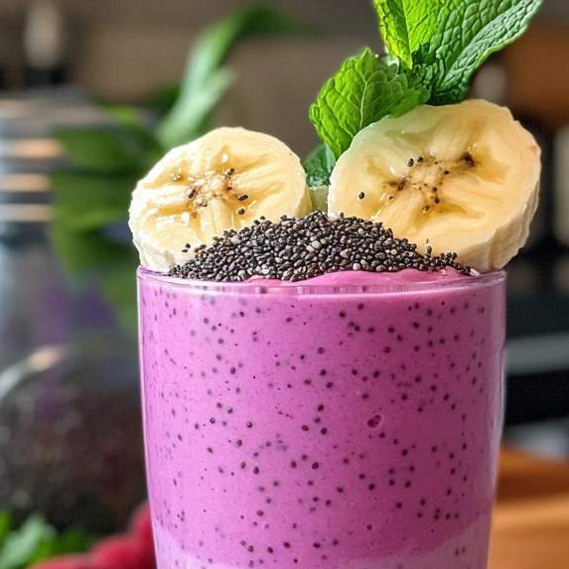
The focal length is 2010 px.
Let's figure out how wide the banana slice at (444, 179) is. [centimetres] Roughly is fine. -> roughly 4 centimetres
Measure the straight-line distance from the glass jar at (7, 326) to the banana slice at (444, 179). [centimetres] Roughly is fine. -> The distance is about 25 centimetres.
